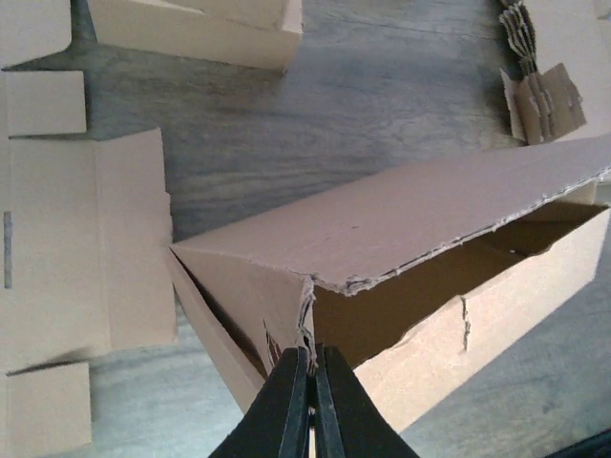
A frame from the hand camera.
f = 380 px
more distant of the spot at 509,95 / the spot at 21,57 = spot at 509,95
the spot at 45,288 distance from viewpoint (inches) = 11.1
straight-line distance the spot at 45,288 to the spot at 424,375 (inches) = 11.0
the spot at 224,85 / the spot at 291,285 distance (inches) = 13.3
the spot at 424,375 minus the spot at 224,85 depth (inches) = -7.8
